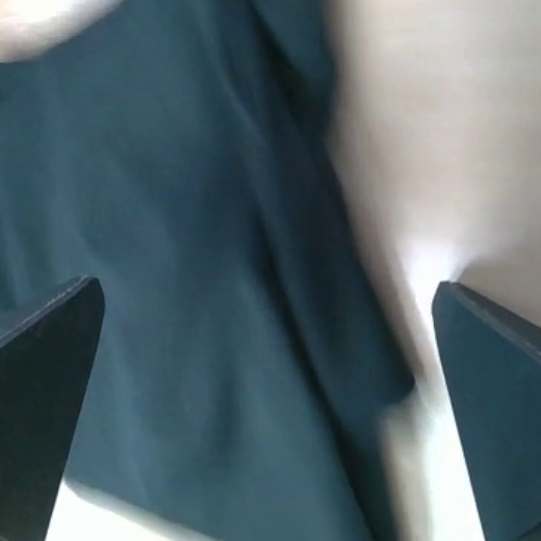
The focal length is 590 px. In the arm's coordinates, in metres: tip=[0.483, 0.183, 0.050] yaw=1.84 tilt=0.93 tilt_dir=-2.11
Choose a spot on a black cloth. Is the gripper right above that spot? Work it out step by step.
Black cloth: pixel (148, 157)
Where the gripper would land: (332, 268)
Offset right in the picture ≈ -0.083 m
Offset up in the picture ≈ 0.024 m
Picture right, in the arm's axes = (cos(yaw), sin(yaw)) = (cos(1.84), sin(1.84)) = (-0.266, 0.964)
Picture up, in the arm's axes = (-sin(yaw), cos(yaw)) = (-0.964, -0.266)
Move = offset right × picture right + offset up × picture up = -0.083 × (-0.266, 0.964) + 0.024 × (-0.964, -0.266) = (-0.001, -0.086) m
New position = tip + move = (0.483, 0.183) + (-0.001, -0.086) = (0.482, 0.097) m
Distance to move = √((-0.001)² + (-0.086)²) = 0.086 m
Lined up (within 0.02 m)? 0.086 ≥ 0.02, so no
